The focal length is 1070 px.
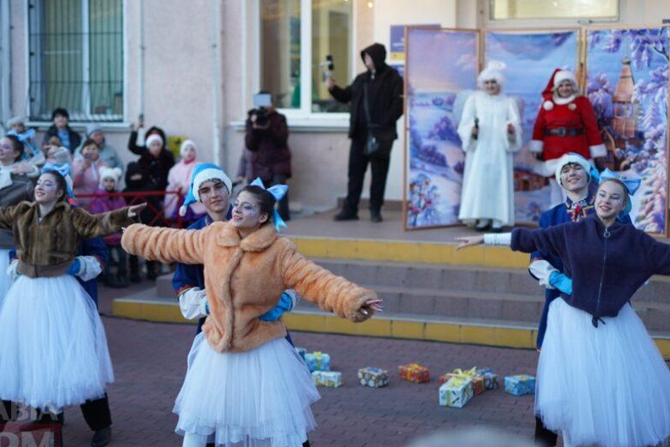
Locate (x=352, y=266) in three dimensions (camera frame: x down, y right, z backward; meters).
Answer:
(0.45, 0.18, -11.16)

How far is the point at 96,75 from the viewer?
15872mm

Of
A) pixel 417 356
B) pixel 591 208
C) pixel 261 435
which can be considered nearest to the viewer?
pixel 261 435

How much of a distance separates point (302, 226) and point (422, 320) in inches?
114

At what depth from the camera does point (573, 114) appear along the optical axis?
11.4m

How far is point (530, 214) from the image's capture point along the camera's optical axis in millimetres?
12612

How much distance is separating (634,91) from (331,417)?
577 cm

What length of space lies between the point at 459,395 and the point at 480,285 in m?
2.84

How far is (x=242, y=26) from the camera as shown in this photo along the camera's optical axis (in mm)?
14707

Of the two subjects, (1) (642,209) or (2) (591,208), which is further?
(1) (642,209)

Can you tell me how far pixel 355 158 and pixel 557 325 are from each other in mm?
6907

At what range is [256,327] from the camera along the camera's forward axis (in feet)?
18.3

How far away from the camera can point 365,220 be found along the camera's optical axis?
42.9ft

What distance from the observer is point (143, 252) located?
5924 millimetres

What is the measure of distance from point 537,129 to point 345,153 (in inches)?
130

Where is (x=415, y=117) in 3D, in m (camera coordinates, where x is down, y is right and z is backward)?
(-1.20, 0.91, -12.06)

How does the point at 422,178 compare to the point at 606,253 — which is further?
the point at 422,178

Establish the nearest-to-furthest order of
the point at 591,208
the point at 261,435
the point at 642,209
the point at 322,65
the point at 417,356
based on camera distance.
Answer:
the point at 261,435 < the point at 591,208 < the point at 417,356 < the point at 642,209 < the point at 322,65

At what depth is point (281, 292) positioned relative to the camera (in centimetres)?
562

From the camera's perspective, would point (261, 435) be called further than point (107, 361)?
No

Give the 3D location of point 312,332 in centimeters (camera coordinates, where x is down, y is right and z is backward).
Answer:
(107, -22, -1050)

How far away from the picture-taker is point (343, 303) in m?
5.36

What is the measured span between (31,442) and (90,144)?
6717 millimetres
